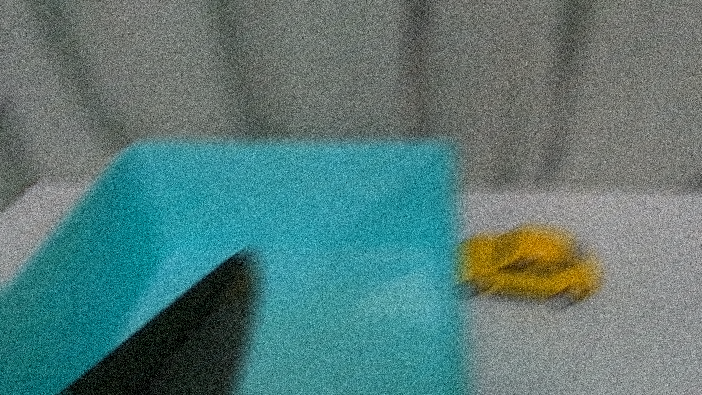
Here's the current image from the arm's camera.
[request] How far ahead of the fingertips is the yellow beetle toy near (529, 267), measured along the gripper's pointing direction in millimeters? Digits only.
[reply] 235
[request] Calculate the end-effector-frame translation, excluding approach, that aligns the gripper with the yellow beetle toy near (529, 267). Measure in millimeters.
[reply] right 65 / down 221
